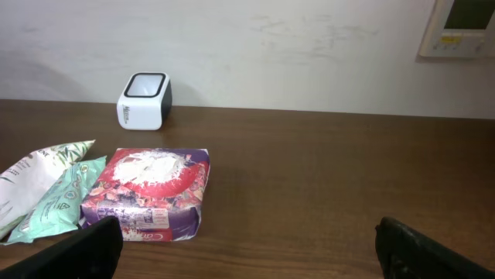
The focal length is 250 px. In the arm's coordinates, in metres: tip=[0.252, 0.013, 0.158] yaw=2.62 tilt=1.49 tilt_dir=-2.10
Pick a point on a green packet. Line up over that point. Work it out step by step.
Green packet: at (52, 219)
Spot straight below the gripper: below the picture
Error right in the picture ≈ -0.211 m
Error up in the picture ≈ 0.128 m
Picture right, in the arm's axes = (cos(yaw), sin(yaw)) = (cos(2.62), sin(2.62)) = (-0.867, 0.498)
Picture up, in the arm's axes = (-sin(yaw), cos(yaw)) = (-0.498, -0.867)
Move = error right × picture right + error up × picture up = -0.211 × (-0.867, 0.498) + 0.128 × (-0.498, -0.867) = (0.119, -0.216) m
New position = tip + move = (0.252, 0.013) + (0.119, -0.216) = (0.371, -0.203) m
Length of the move = √(0.119² + (-0.216)²) = 0.247 m
Lined up before moving (within 0.02 m)? 0.247 ≥ 0.02, so no
